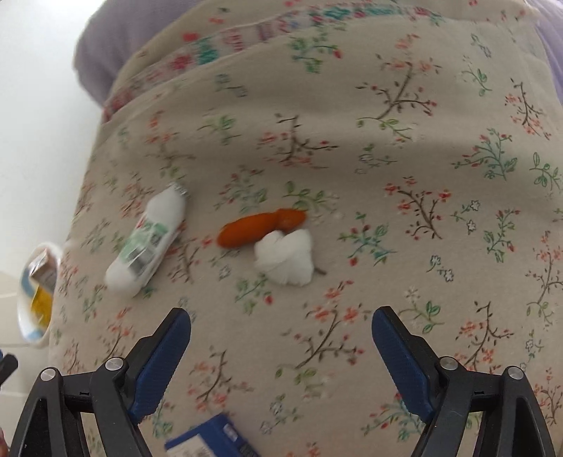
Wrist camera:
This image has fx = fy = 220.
Operator: Not the pixel distance, the real one: how far is pixel (x=222, y=224) from pixel (x=279, y=168)?
Robot: approx. 2.7 inches
Operator: Estimate the distance between the camera and pixel (x=279, y=168).
Robot: approx. 7.8 inches
Operator: In this picture, how far from the camera is pixel (x=222, y=224)?
Robot: approx. 8.6 inches
Operator: For pixel (x=385, y=422) and pixel (x=140, y=244), which is farther from the camera?
Robot: pixel (x=140, y=244)
Operator: Could you estimate how far pixel (x=450, y=326) is from the camera?
Robot: approx. 5.8 inches
Operator: Need depth of pixel (x=235, y=329) from the camera.
Robot: approx. 7.2 inches
Operator: Please report the distance between the lens and pixel (x=305, y=345).
Robot: approx. 6.6 inches
Operator: For the log: distance between pixel (x=140, y=244) and pixel (x=235, y=329)?
Robot: approx. 4.5 inches
